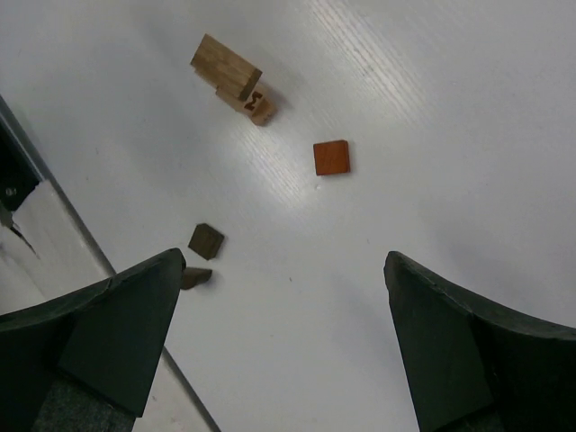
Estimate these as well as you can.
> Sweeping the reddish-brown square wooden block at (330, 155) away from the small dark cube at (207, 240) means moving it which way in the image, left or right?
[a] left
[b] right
b
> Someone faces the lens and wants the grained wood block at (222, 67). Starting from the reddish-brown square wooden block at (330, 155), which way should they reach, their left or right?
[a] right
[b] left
a
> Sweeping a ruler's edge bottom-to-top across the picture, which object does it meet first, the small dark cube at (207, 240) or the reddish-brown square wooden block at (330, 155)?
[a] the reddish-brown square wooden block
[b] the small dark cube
b
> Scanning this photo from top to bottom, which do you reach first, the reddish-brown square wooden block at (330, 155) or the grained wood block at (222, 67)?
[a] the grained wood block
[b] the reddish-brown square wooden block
a
